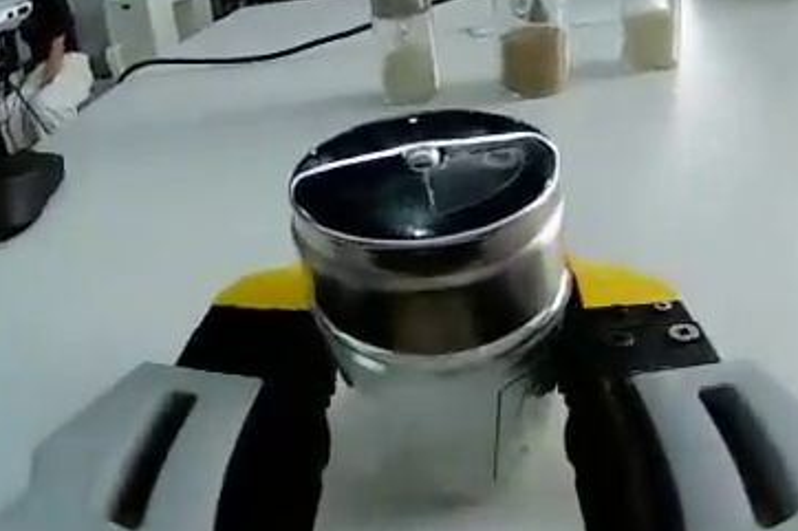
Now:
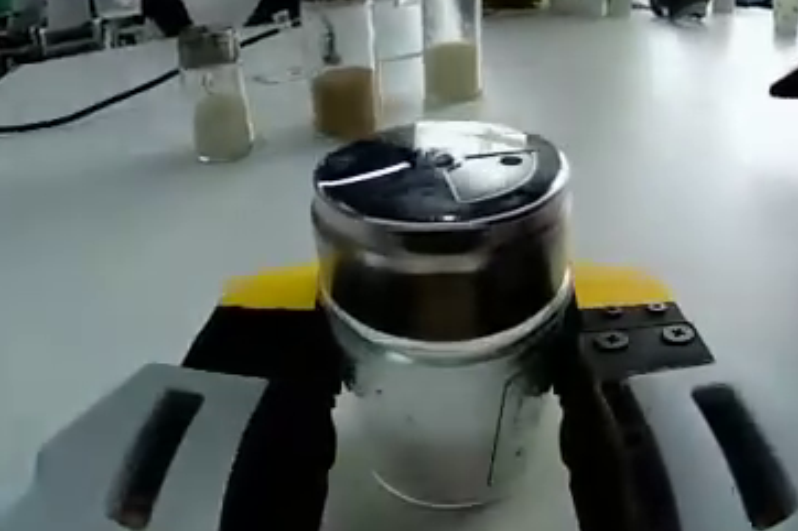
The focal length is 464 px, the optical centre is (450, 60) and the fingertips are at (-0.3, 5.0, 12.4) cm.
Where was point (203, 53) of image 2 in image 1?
[395, 5]
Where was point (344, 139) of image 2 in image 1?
[524, 97]
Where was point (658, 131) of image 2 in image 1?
out of view
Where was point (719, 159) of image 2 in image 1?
out of view
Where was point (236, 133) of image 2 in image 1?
[421, 80]
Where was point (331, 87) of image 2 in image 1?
[516, 45]
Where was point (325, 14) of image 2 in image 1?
out of view
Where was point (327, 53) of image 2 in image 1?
[523, 11]
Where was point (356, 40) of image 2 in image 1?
[543, 1]
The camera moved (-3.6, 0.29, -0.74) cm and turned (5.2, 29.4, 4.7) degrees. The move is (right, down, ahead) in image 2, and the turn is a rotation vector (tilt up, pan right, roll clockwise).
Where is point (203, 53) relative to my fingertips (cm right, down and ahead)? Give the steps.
Match in image 1: (395, 5)
Lens distortion: too large to triangulate
Estimated depth ~ 26.8 cm
Right of the camera ~ -15.9 cm
Down from the camera ~ -0.4 cm
Offset = (right, down, depth) - fingertips = (-15.9, -0.4, 26.8) - (-0.3, 5.0, 12.4) = (-15.6, -5.4, 14.4) cm
Is that point where the fingertips would close? no
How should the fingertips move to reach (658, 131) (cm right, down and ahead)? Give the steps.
Match in image 1: out of view, so can't triangulate
Estimated depth ~ 31.7 cm
Right of the camera ~ 15.3 cm
Down from the camera ~ 5.2 cm
Offset = (right, down, depth) - fingertips = (15.3, 5.2, 31.7) - (-0.3, 5.0, 12.4) = (15.6, 0.2, 19.3) cm
Is that point where the fingertips would close? no
